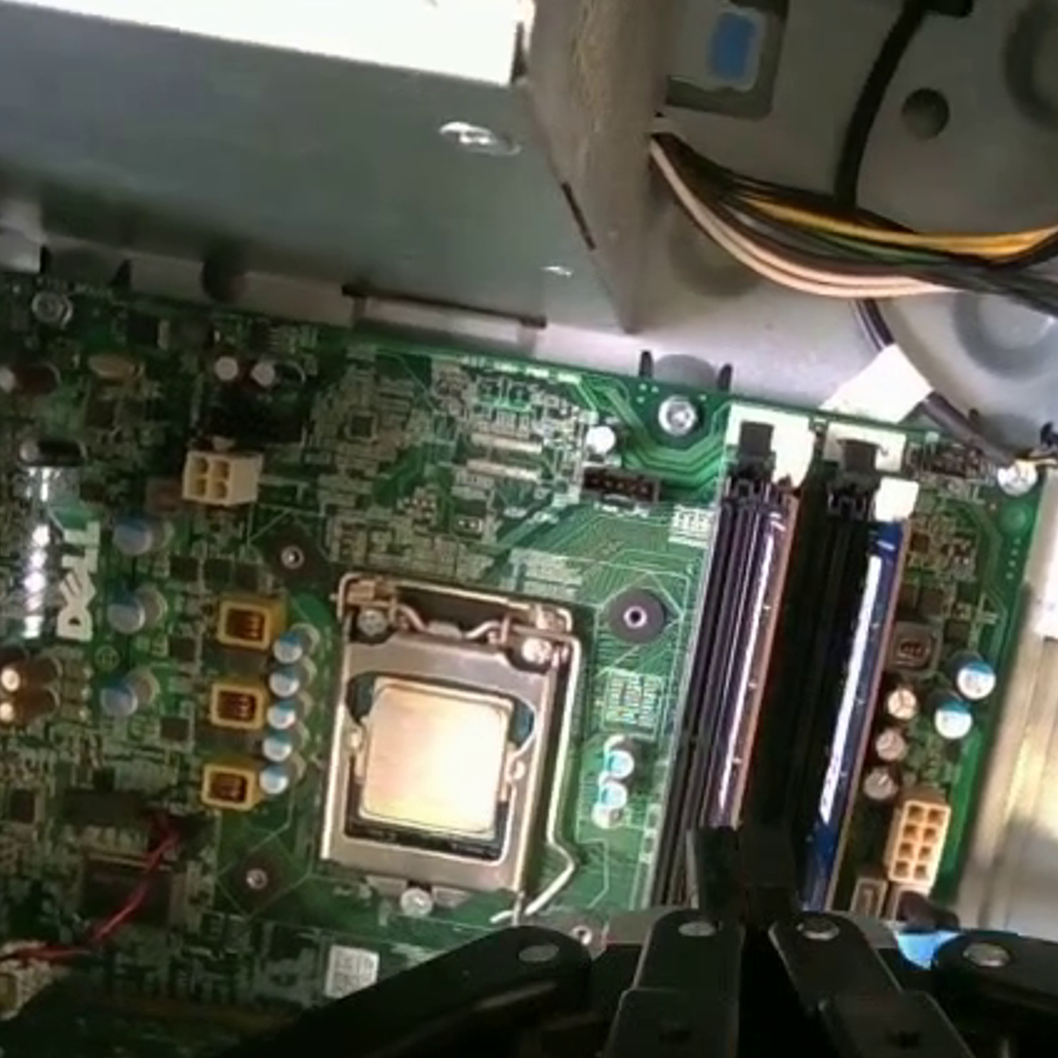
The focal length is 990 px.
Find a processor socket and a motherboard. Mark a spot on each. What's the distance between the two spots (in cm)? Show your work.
Processor socket: at (455, 692), depth ≈ 21.1 cm
Motherboard: at (373, 652), depth ≈ 21.0 cm
Difference in the image plane ≈ 1.9 cm
Depth difference = 21.1 - 21.0 = 0.1 cm
Distance = √(difference in the image plane² + depth difference²) = √(1.9² + 0.1²) = 1.9 cm
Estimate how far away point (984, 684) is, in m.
0.206
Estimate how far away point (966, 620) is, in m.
0.212
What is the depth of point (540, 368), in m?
0.205
